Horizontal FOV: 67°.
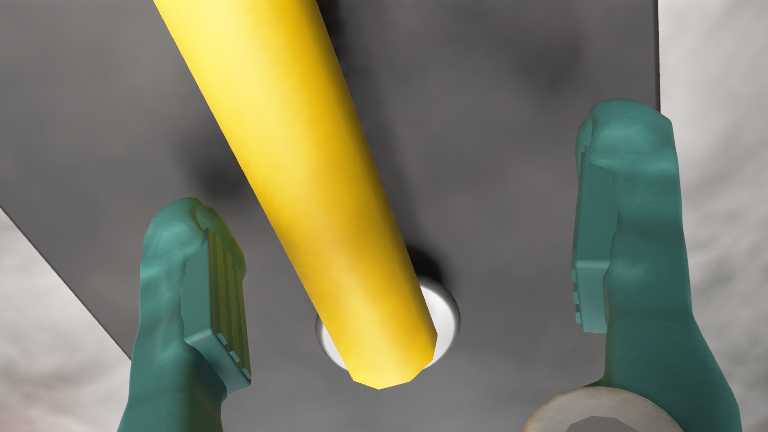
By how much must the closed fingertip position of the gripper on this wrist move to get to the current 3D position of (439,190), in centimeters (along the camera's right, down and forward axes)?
(1.1, -0.1, 2.4)

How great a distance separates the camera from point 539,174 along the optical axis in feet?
0.48

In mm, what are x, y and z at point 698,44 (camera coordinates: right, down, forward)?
(98, -54, 181)

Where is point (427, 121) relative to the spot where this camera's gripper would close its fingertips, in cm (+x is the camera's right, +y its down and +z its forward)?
(0.8, -1.7, 1.2)

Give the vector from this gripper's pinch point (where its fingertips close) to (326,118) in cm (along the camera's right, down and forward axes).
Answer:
(-1.3, -1.2, -1.8)

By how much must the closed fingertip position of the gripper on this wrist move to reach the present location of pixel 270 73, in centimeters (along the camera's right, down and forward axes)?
(-2.1, -1.8, -2.7)

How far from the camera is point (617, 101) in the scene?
0.336ft

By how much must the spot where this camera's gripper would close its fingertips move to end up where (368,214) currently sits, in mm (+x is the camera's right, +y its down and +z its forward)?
(-6, 5, -5)

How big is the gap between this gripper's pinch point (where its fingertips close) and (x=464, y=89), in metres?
0.03

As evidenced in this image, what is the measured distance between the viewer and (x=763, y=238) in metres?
0.23

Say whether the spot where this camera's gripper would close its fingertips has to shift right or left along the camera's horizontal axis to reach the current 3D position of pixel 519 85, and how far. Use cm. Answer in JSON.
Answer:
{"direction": "right", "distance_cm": 2.8}

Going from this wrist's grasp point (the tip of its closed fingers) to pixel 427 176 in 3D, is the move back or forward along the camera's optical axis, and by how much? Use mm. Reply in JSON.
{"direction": "forward", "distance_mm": 21}

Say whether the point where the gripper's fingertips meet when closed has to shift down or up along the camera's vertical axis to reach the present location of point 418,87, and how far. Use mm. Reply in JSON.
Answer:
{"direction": "up", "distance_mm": 24}

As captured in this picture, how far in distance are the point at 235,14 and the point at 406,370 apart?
0.09 meters

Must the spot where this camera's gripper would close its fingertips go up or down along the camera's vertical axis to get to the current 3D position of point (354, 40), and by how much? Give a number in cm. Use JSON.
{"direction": "up", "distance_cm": 3.2}

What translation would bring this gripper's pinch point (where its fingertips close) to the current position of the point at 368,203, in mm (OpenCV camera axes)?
(-6, 3, -6)

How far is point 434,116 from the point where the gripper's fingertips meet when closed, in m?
0.02

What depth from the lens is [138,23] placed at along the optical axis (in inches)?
4.65

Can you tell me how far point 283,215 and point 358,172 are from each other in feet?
0.06

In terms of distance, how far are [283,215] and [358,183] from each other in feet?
0.05
